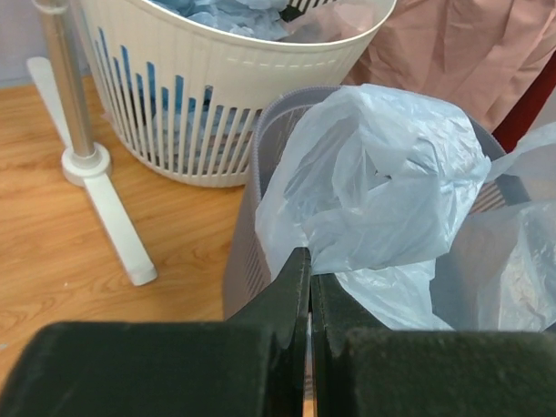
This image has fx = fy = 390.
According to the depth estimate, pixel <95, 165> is 21in from the camera.
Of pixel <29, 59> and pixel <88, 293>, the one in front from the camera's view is pixel <88, 293>.
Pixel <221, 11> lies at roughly 18in from the camera.
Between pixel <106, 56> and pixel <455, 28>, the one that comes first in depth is pixel <106, 56>.
